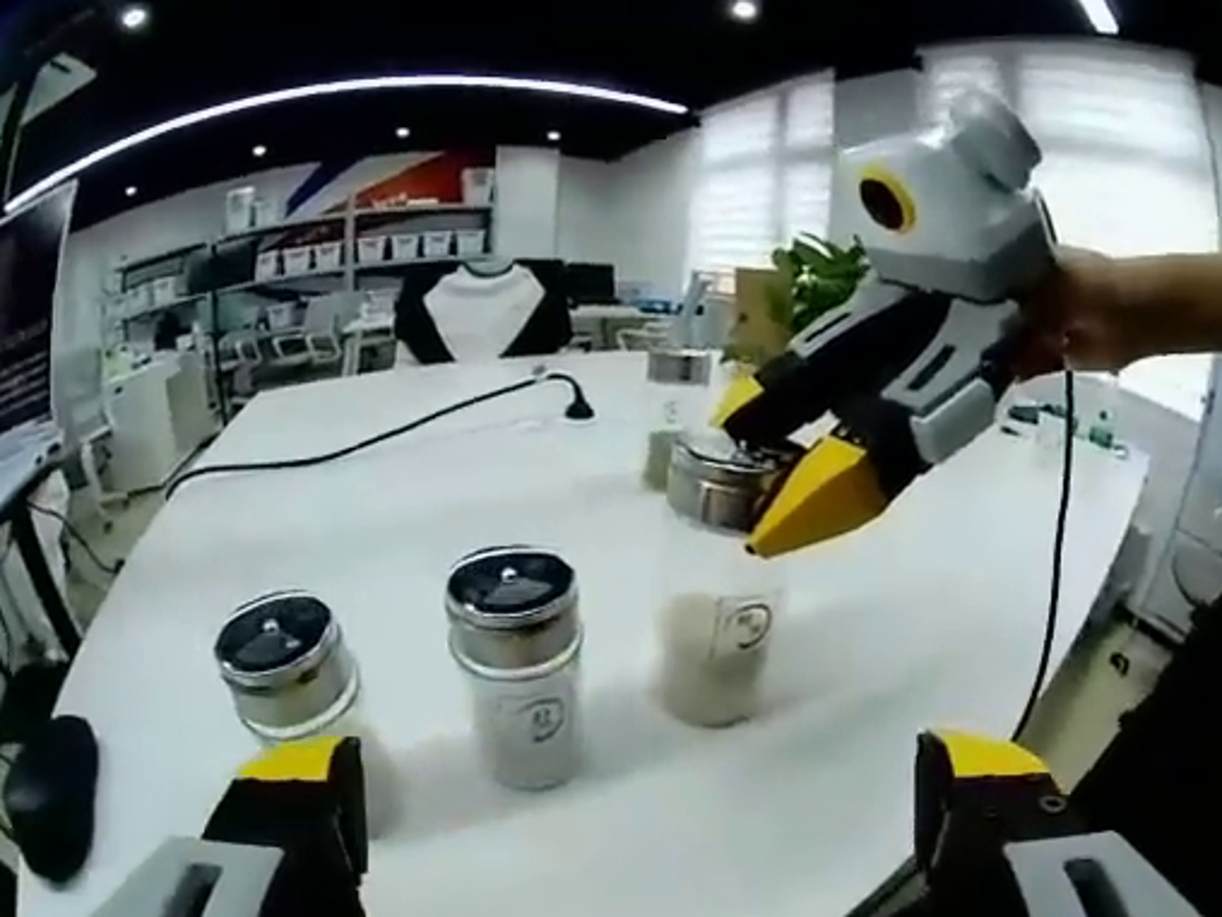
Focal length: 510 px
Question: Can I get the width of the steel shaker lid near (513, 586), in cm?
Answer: 4.0

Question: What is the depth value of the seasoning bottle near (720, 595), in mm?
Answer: 190

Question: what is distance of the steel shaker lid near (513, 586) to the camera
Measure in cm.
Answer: 15.5

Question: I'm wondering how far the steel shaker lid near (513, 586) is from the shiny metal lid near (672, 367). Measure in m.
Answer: 0.308

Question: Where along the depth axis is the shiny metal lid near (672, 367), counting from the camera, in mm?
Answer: 415

